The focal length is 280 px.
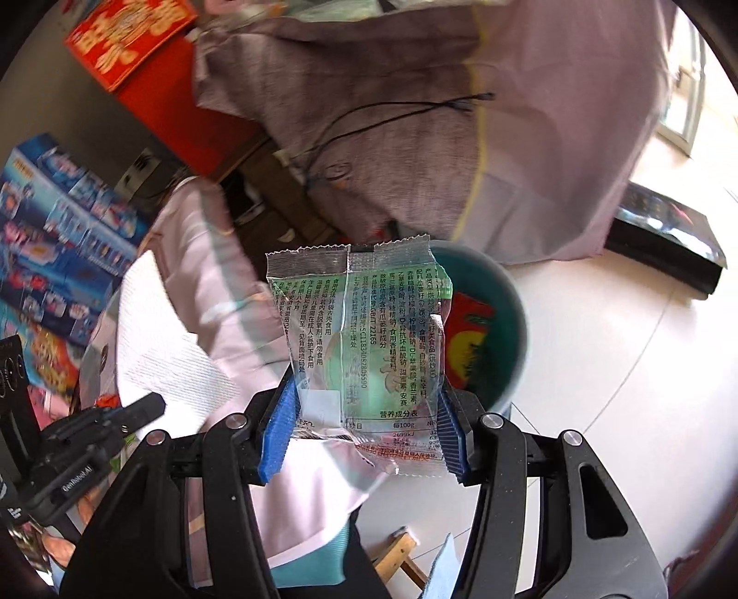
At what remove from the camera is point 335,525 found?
0.17m

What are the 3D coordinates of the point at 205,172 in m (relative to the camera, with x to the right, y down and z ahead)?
(-0.388, -0.304, 0.564)

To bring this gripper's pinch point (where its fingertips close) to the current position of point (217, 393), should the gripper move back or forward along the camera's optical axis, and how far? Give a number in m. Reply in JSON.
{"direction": "forward", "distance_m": 0.045}

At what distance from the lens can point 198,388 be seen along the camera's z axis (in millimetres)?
162

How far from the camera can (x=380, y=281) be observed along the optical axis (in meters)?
0.10

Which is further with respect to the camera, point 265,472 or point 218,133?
point 218,133

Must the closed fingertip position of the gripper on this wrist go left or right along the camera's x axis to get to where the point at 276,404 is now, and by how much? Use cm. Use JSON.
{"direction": "left", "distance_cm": 3.0}

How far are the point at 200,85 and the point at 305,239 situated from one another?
52.0 cm

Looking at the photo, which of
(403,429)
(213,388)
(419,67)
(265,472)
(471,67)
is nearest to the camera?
(265,472)

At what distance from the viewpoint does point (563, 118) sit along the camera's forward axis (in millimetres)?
282

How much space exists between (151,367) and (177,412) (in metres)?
0.04

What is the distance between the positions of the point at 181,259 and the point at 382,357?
17.04 inches

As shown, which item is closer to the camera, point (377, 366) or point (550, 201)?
point (377, 366)

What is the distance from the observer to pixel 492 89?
0.31m

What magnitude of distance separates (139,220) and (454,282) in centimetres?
82.7

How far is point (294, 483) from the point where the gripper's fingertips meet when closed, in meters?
0.15

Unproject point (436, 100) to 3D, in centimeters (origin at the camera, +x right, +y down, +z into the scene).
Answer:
(10.4, -28.7, 33.4)

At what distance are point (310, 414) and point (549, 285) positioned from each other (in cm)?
75.0

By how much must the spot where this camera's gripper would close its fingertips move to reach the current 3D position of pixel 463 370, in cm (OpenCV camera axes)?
(13.4, 6.6, 23.7)

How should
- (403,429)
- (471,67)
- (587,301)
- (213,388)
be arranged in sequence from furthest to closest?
(587,301)
(471,67)
(213,388)
(403,429)

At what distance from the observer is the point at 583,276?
60.6 cm

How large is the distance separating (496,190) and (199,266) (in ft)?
1.37

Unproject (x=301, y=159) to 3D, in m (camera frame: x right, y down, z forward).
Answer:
(-0.117, -0.252, 0.468)

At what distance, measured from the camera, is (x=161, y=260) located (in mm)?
475

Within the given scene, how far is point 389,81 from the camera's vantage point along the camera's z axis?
0.41m

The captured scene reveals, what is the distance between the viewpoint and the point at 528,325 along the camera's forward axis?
23.6 cm
